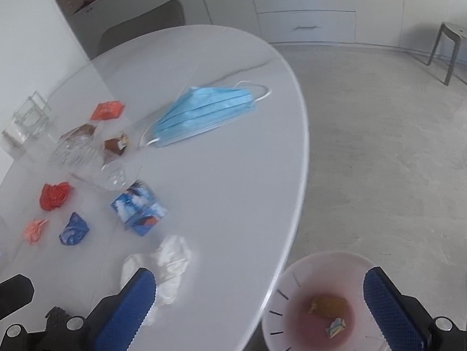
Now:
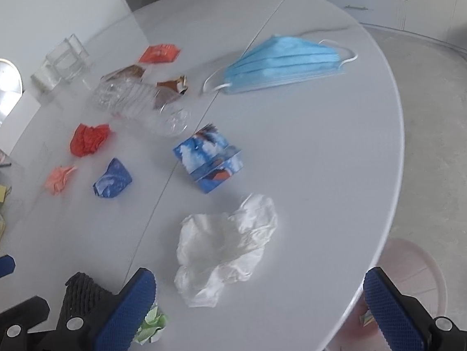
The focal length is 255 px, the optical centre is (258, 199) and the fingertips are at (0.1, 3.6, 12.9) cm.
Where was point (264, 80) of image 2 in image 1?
[186, 131]
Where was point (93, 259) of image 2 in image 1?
[64, 295]
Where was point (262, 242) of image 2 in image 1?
[178, 272]
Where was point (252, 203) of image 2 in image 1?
[169, 242]
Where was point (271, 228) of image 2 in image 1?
[185, 261]
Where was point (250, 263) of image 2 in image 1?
[169, 289]
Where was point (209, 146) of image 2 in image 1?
[137, 199]
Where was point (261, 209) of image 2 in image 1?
[177, 246]
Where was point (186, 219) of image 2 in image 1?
[127, 258]
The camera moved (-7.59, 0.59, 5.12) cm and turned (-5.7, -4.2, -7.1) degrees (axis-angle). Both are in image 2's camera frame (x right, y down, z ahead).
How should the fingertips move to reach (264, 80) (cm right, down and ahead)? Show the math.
In image 1: (186, 131)
Lens distortion: too large to triangulate
Estimated depth ~ 30.6 cm
Right of the camera ~ 0.8 cm
Down from the camera ~ -15.6 cm
Offset = (right, down, depth) - fingertips = (0.8, -15.6, 30.6) - (0.1, 3.6, 12.9) = (0.7, -19.2, 17.7) cm
Would closing now pinch that exact spot? no
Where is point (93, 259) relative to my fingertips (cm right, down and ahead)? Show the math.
In image 1: (64, 295)
Lens distortion: too large to triangulate
Estimated depth ~ 25.6 cm
Right of the camera ~ -20.2 cm
Down from the camera ~ 7.3 cm
Offset = (right, down, depth) - fingertips = (-20.2, 7.3, 25.6) - (0.1, 3.6, 12.9) = (-20.3, 3.7, 12.7) cm
Would closing now pinch that exact spot? no
